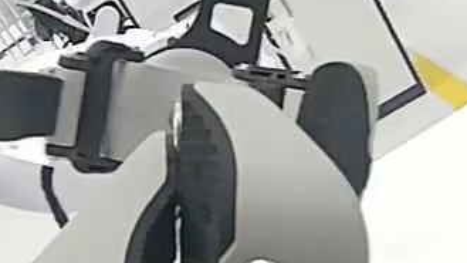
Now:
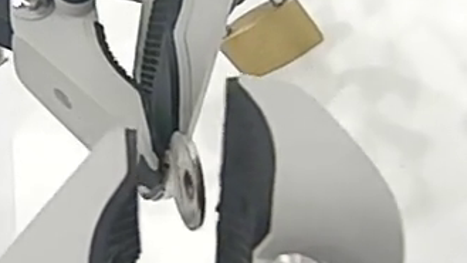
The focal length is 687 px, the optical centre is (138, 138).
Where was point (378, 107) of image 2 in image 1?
out of view
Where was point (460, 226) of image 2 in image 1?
out of view
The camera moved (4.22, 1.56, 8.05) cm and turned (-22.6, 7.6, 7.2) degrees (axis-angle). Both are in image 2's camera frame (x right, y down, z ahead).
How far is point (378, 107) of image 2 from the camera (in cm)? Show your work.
Same point in image 1: out of view, so can't triangulate
Depth: about 28.8 cm
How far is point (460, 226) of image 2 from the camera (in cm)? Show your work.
Same point in image 1: out of view, so can't triangulate
Depth: about 23.6 cm
